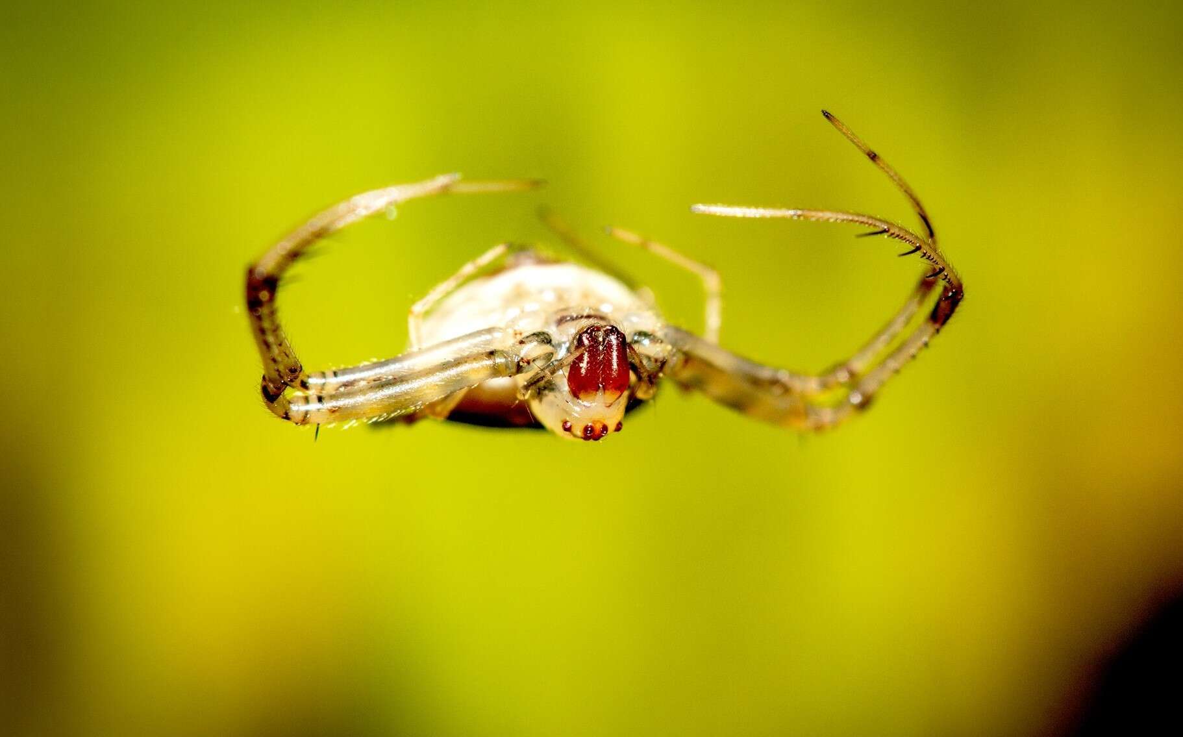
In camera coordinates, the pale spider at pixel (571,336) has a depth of 1.7 centimetres.
